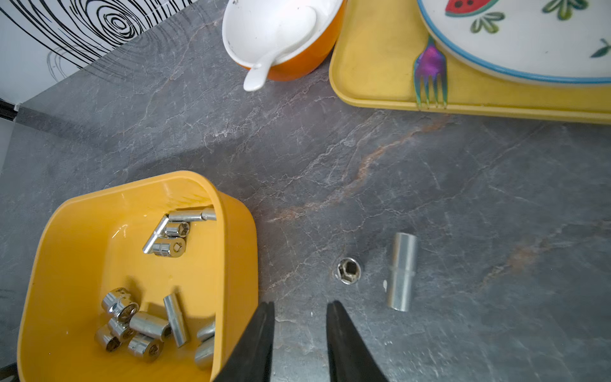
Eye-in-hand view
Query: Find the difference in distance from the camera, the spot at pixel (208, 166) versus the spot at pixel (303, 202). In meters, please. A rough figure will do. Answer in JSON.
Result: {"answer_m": 0.05}
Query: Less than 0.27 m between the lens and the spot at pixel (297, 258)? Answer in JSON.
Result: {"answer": true}
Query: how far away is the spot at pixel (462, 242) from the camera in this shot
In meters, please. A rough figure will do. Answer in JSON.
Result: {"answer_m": 0.15}
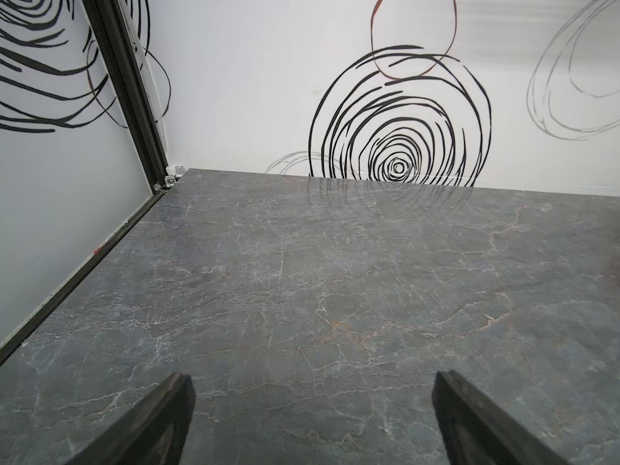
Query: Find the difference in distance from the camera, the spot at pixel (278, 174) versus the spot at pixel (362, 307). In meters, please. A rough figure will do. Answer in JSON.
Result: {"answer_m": 0.24}
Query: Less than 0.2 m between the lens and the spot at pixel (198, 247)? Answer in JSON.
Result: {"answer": false}
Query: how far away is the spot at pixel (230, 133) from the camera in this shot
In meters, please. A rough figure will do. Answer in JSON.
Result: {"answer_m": 0.46}
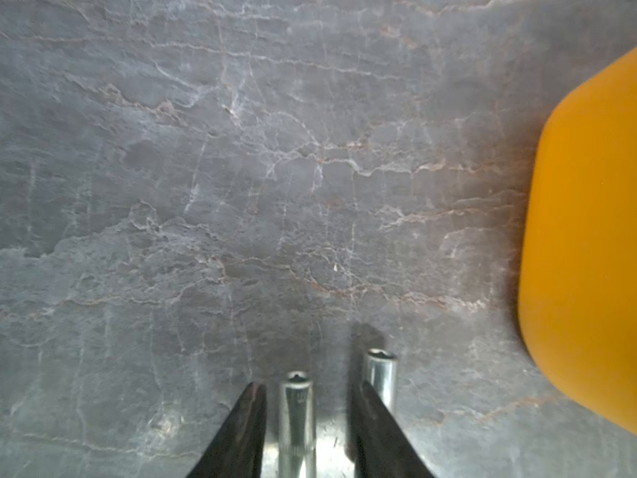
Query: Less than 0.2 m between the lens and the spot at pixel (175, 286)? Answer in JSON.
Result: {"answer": true}
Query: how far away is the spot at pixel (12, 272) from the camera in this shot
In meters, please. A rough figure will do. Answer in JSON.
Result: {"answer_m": 0.10}
